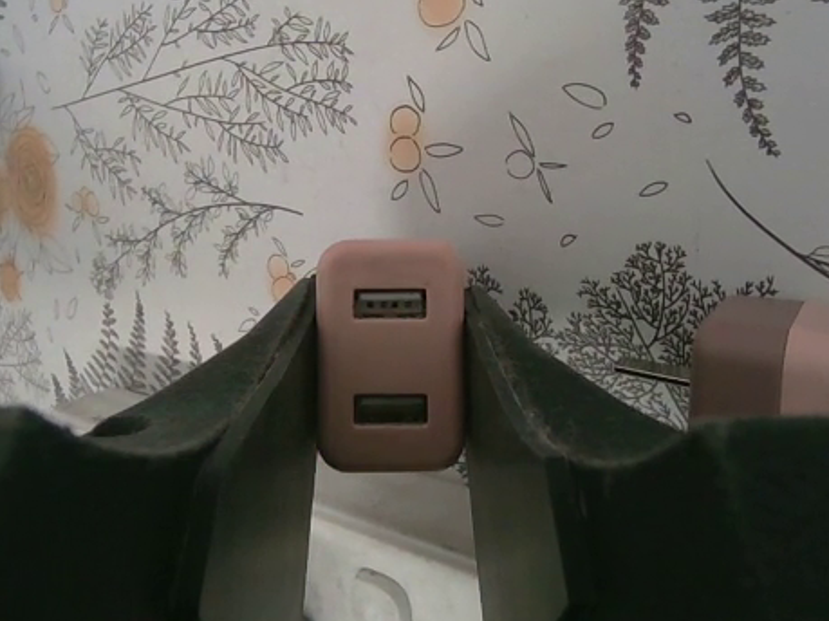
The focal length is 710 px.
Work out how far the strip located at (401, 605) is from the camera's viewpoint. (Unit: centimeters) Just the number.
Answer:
15.4
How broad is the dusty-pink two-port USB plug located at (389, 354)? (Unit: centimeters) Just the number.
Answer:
2.4
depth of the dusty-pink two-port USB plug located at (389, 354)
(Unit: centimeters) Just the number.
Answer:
12.1
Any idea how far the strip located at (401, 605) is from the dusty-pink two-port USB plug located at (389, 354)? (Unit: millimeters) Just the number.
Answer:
71
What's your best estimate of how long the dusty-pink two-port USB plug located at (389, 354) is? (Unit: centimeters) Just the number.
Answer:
4.0
